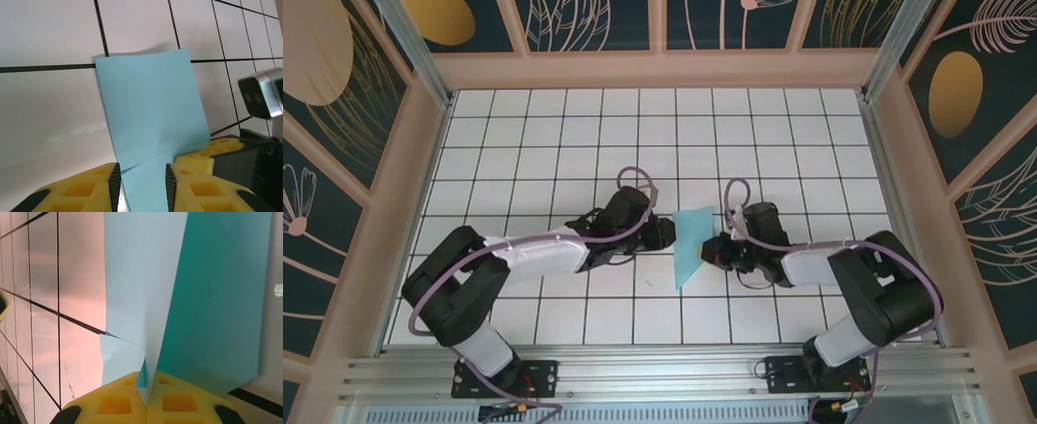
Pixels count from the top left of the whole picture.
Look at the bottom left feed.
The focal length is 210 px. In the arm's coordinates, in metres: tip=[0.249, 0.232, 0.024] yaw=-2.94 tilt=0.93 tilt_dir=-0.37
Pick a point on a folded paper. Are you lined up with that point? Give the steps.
Folded paper: pixel (185, 275)
Going straight down, the gripper lands at: (169, 375)
Gap right in the picture: about 0.014 m
Gap up in the picture: about 0.046 m
Picture right, in the arm's axes = (cos(yaw), sin(yaw)) = (cos(-2.94), sin(-2.94)) = (-0.980, -0.200)
Picture up, in the arm's axes = (-sin(yaw), cos(yaw)) = (0.200, -0.980)
Move = gap right * picture right + gap up * picture up = 0.014 * (-0.980, -0.200) + 0.046 * (0.200, -0.980) = (-0.005, -0.048) m
New position = tip + move = (0.249, 0.232) + (-0.005, -0.048) = (0.244, 0.184) m
Distance to move = sqrt((-0.005)^2 + (-0.048)^2) = 0.048 m
Lined up (within 0.02 m)? 0.048 >= 0.02, so no
